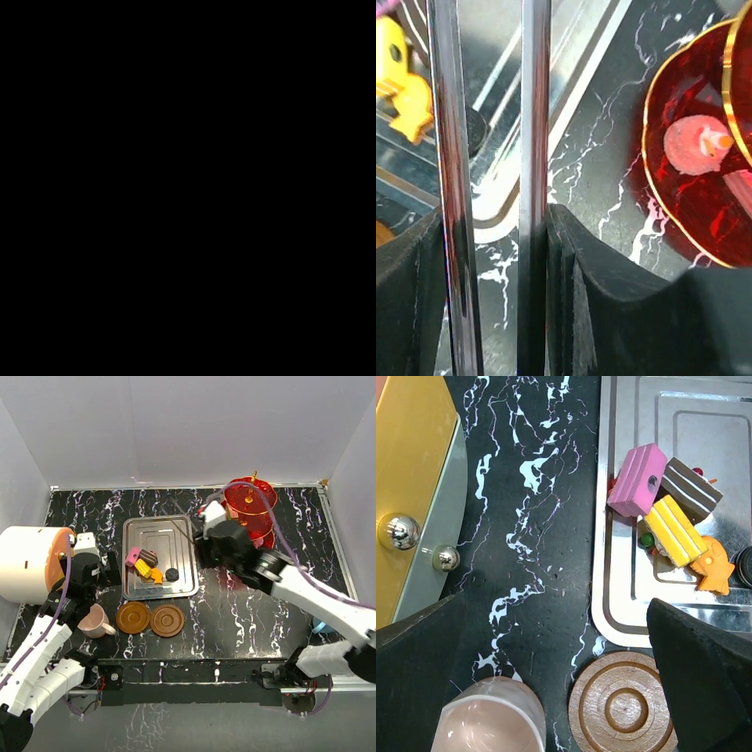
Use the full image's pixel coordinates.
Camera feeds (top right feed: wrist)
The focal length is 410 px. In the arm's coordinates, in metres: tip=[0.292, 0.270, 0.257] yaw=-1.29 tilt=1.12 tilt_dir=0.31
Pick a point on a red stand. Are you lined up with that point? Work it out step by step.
Red stand: at (684, 200)
Spot straight below the gripper: (518, 242)
Error right in the picture ~ 0.154 m
Error up in the picture ~ 0.037 m
Picture right, in the arm's axes = (cos(yaw), sin(yaw)) = (cos(-1.29), sin(-1.29)) = (0.277, -0.961)
Picture up, in the arm's axes = (-sin(yaw), cos(yaw)) = (0.961, 0.277)
Move = error right * picture right + error up * picture up = 0.154 * (0.277, -0.961) + 0.037 * (0.961, 0.277) = (0.078, -0.138) m
Goal = tip + move = (0.292, 0.270) + (0.078, -0.138) = (0.370, 0.132) m
Distance to move = sqrt(0.078**2 + (-0.138)**2) = 0.159 m
Lined up (within 0.02 m)? 0.159 >= 0.02, so no
